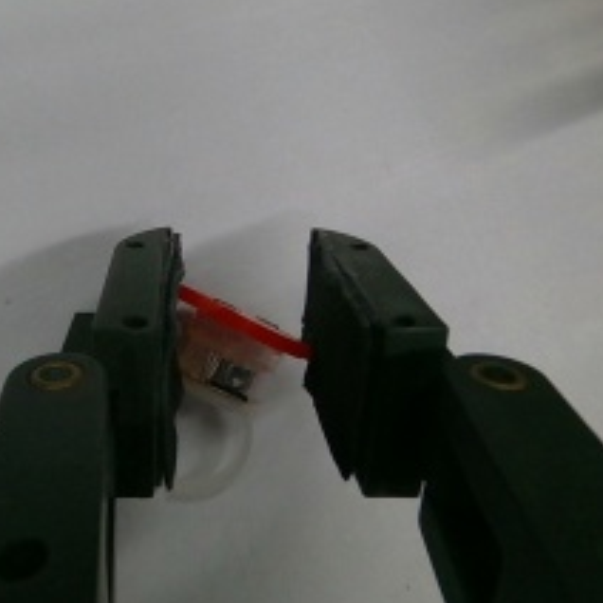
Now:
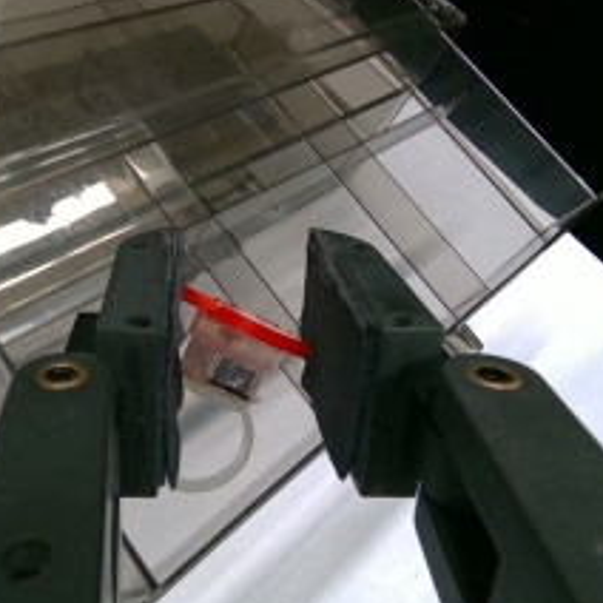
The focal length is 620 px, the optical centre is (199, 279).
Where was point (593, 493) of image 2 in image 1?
on the gripper
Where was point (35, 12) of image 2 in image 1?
out of view
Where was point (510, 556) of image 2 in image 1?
on the gripper
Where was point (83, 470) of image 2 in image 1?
on the gripper
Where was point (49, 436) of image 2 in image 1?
on the gripper
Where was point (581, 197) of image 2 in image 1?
out of view
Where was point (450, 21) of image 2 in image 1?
out of view
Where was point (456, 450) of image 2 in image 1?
on the gripper
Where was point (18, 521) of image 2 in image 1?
on the gripper
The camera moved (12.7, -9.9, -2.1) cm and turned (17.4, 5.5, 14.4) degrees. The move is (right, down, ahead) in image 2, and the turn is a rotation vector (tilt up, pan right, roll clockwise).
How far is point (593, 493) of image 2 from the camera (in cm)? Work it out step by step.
Match in image 1: it moves with the camera, so can't triangulate
Estimated depth: about 5.5 cm
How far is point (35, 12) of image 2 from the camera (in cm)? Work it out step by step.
Match in image 1: out of view, so can't triangulate
Estimated depth: about 26.5 cm
